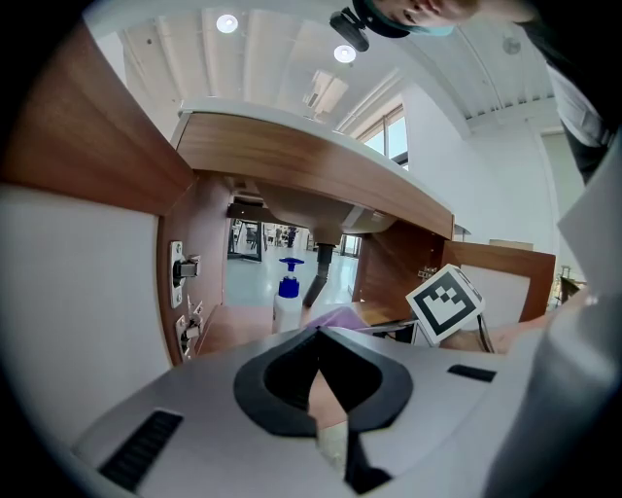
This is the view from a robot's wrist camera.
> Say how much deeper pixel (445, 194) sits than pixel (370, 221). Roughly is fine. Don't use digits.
one hundred forty-three centimetres
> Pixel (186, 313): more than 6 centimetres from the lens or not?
yes
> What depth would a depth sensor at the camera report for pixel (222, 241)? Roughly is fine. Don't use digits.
thirty-nine centimetres
